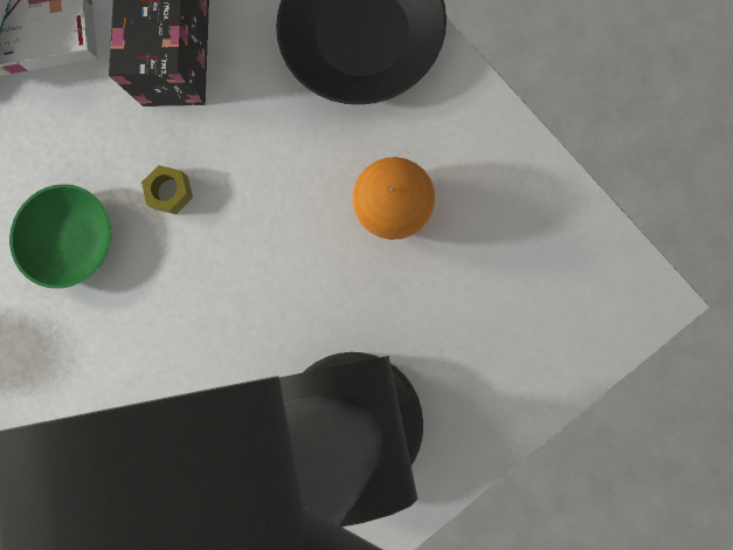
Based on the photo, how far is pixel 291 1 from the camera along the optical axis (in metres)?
0.68

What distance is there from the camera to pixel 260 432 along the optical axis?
212mm

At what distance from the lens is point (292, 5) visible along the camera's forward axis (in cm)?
67.8

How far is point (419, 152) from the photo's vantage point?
26.54 inches

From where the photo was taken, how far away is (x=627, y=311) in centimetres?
64.8

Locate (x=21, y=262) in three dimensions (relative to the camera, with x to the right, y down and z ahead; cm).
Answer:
(-31.6, -1.1, 66.6)

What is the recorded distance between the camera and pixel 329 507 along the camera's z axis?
1.023 feet

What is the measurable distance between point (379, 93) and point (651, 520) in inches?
42.57

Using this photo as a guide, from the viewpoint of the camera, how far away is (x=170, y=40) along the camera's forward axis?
0.61m

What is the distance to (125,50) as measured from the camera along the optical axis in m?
0.62

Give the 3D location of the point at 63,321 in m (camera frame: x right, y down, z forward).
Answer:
(-0.281, 0.043, 0.680)

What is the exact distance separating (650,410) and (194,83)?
1105 millimetres

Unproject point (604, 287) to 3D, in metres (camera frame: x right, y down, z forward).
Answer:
(0.208, 0.010, 0.651)

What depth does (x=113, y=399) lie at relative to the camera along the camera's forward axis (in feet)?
2.20
